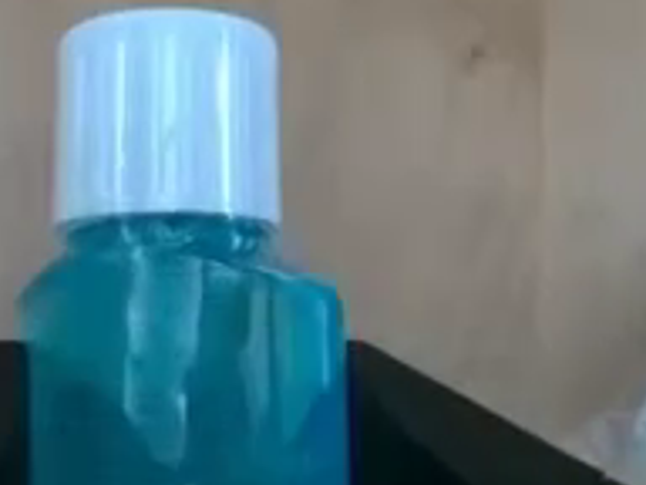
Which of the two, the point at (x=422, y=109) or the point at (x=186, y=85), is further from the camera?
Answer:
The point at (x=422, y=109).
At what distance from the camera does the point at (x=600, y=190) appear?
Answer:
5.7 inches.
What is the depth value of the point at (x=624, y=173)?
Answer:
5.7 inches.
how far is the point at (x=79, y=109) from the point at (x=422, y=109) in real life
Answer:
2.1 inches.
depth from camera for the point at (x=142, y=395)
Answer:
3.7 inches.
distance from camera to the point at (x=79, y=109)?
Answer:
3.9 inches.
